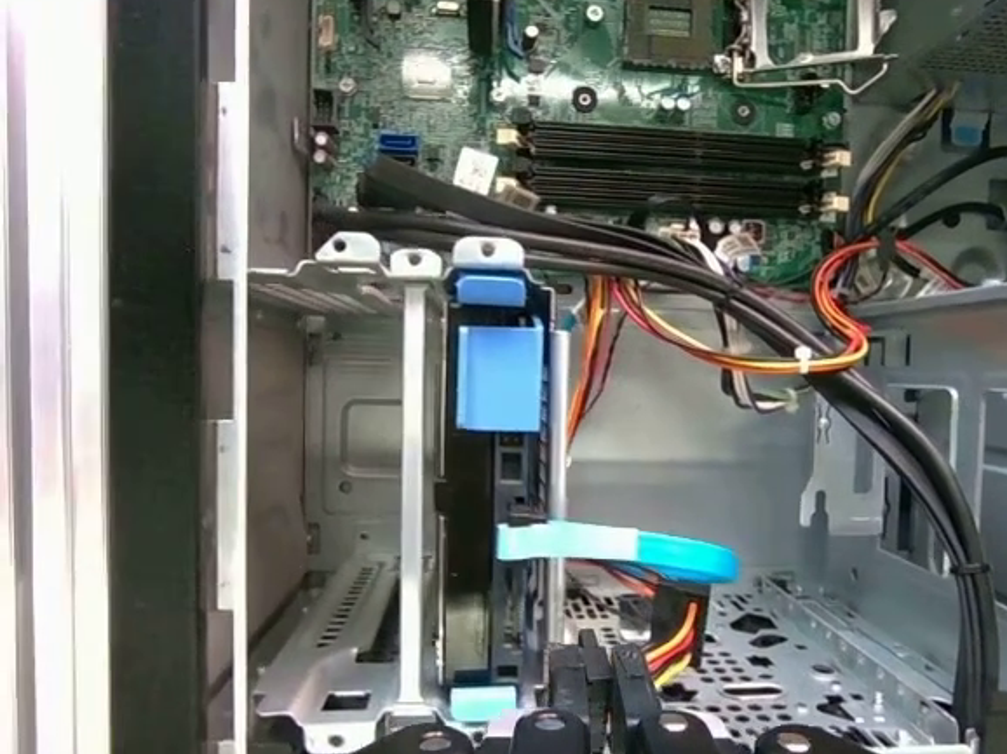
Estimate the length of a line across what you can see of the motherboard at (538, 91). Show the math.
Physical span ~ 23.7 cm
Opposite edges: (313, 50), (831, 146)
Apparent span = sqrt((831 - 313)**2 + (146 - 50)**2) = 527 px
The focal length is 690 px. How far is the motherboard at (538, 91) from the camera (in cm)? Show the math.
Distance = focal length * physical span / apparent span = 690 * 23.7 / 527 = 31.0 cm
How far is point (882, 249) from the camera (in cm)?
28.9
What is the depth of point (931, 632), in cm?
26.0
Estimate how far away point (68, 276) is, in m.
0.31
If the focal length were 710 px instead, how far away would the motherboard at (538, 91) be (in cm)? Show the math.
Distance = focal length * physical span / apparent span = 710 * 23.7 / 527 = 31.9 cm
